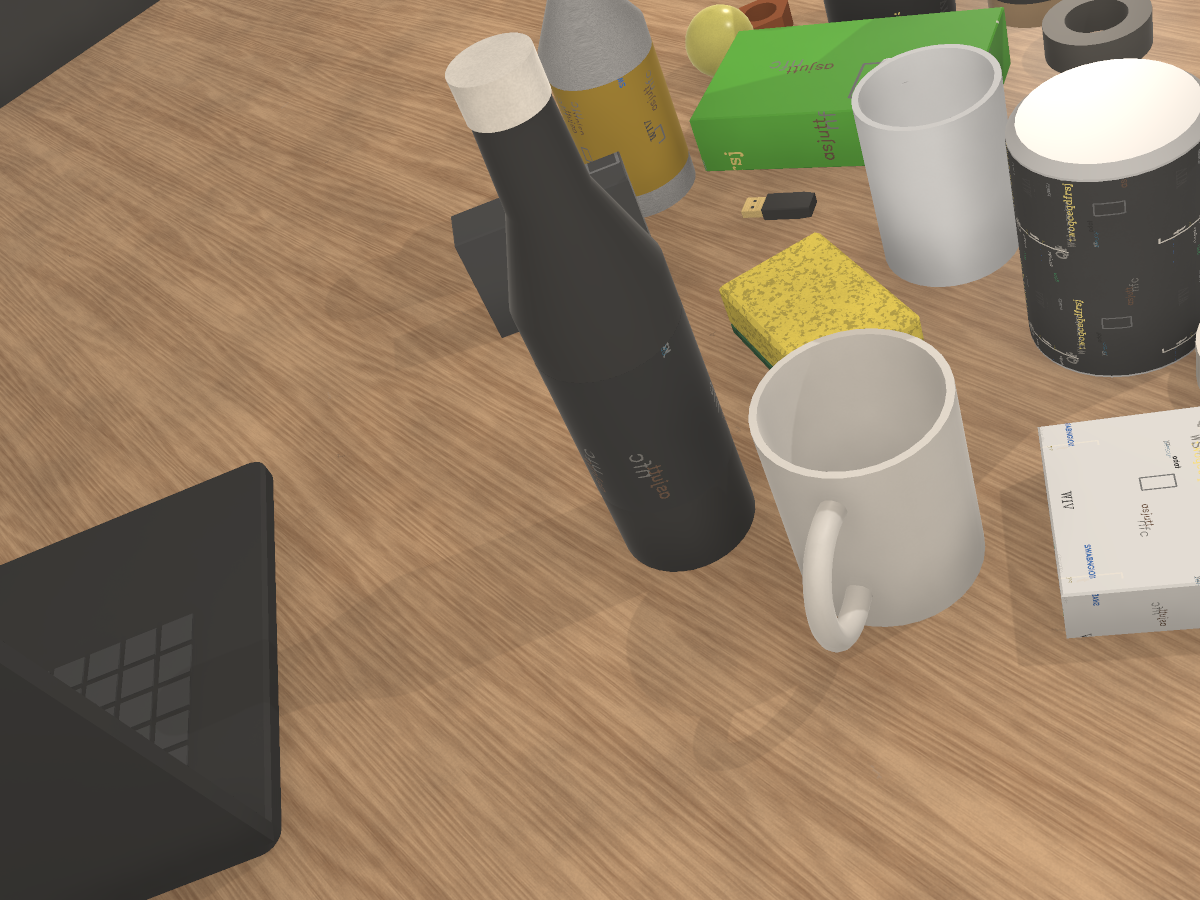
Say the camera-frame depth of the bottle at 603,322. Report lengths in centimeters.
Along the camera's viewing axis, the bottle at 603,322 is 44.6 centimetres out.
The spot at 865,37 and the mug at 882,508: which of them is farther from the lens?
Given the spot at 865,37 and the mug at 882,508, the farther one from the lens is the spot at 865,37.
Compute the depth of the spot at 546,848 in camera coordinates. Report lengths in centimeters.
The depth of the spot at 546,848 is 47.4 centimetres.
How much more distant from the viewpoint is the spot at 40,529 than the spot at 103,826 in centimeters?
From the viewpoint, the spot at 40,529 is farther than the spot at 103,826 by approximately 25.0 centimetres.
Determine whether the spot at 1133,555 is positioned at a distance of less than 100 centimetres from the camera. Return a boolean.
true
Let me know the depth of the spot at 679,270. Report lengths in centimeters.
The spot at 679,270 lies at roughly 68.3 centimetres from the camera.
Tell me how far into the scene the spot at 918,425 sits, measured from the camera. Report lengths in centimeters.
Looking through the camera, the spot at 918,425 is about 50.0 centimetres away.
